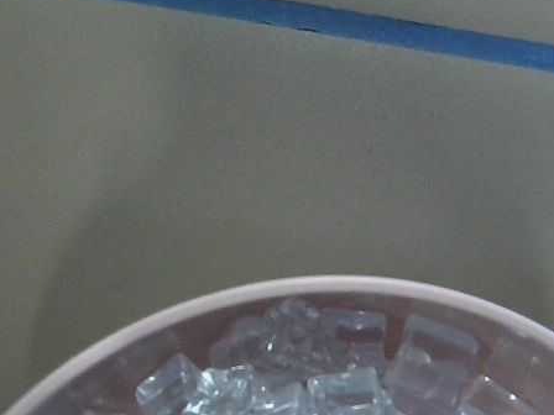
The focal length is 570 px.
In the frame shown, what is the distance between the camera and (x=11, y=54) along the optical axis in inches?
8.68

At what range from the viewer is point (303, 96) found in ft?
0.723

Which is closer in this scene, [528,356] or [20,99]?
[528,356]

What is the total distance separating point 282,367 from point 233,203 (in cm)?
7.2

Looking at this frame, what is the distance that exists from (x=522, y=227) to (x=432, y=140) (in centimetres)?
5.1

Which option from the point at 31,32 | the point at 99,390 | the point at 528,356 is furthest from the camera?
the point at 31,32

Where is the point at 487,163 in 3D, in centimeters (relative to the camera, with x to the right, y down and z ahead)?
(8.3, -1.7, 22.1)

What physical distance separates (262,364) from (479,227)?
0.105 meters

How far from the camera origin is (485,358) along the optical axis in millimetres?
170

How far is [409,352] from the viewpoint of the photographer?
0.571 feet

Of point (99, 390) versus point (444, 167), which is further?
point (444, 167)

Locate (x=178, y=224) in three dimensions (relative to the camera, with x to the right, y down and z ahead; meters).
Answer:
(-0.037, 0.007, 0.222)

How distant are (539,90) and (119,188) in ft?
0.547

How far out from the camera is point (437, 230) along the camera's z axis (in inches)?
8.72

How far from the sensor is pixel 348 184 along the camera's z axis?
22.1 centimetres

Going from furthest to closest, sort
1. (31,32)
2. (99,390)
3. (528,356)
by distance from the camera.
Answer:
1. (31,32)
2. (99,390)
3. (528,356)

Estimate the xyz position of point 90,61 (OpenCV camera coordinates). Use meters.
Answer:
(-0.069, -0.054, 0.220)

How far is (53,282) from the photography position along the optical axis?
22.3 cm

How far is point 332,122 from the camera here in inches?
8.68

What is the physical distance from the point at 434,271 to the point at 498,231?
30mm

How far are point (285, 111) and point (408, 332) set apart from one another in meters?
0.096

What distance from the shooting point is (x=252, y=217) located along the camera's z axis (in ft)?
0.728
